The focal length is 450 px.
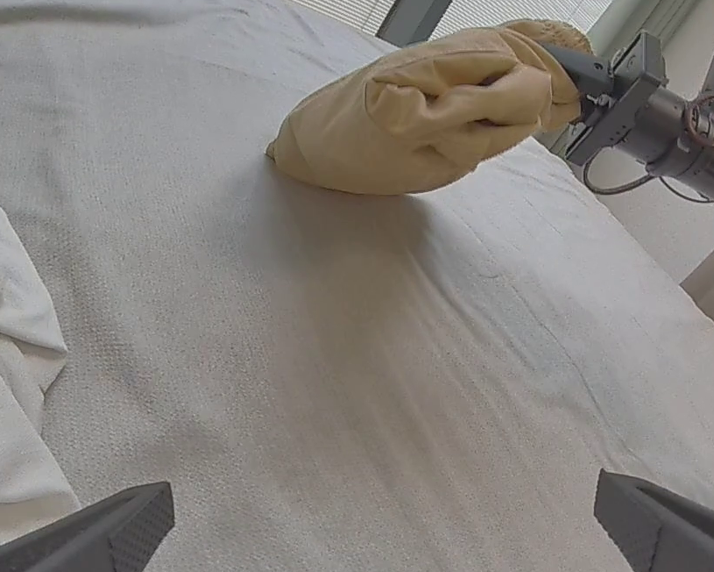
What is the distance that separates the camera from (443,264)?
0.412 m

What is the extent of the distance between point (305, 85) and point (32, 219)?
0.433m

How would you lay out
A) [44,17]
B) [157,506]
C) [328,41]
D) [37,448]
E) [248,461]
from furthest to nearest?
[328,41], [44,17], [248,461], [37,448], [157,506]

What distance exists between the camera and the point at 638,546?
0.244 ft

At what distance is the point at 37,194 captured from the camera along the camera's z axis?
8.95 inches

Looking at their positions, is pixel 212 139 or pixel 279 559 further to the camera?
pixel 212 139

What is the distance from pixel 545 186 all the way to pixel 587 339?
0.524 meters

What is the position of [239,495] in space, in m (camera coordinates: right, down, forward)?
(-0.050, 0.089, 0.182)

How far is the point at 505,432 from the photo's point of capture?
11.67 inches

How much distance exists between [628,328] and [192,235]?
53.2cm

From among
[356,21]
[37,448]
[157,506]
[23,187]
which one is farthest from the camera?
[356,21]

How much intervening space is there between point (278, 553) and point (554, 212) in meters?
0.737

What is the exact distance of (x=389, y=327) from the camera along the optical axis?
313 millimetres

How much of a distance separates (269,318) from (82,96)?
0.785 feet

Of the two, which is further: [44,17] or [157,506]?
[44,17]

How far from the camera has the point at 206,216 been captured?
0.961 ft

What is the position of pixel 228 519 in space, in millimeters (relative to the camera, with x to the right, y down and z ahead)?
(-53, 96, 172)

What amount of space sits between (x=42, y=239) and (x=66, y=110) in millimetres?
137

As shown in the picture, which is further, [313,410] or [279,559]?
[313,410]

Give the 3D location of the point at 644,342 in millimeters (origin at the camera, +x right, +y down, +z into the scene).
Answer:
(374, 78, 528)

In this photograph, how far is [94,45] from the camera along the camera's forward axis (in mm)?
366

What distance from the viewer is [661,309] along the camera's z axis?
27.16 inches

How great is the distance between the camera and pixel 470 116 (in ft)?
0.853
